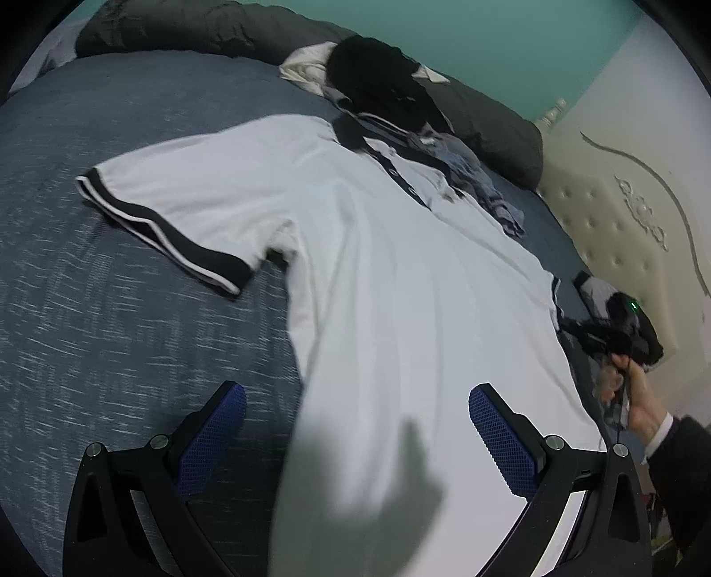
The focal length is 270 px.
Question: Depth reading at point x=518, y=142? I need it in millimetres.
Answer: 844 millimetres

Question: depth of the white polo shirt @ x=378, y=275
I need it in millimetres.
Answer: 211 millimetres

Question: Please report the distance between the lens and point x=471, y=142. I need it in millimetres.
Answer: 810 millimetres

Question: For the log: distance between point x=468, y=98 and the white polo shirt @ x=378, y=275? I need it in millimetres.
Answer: 996 millimetres

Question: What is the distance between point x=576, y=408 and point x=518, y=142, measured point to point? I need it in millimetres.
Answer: 1060 millimetres

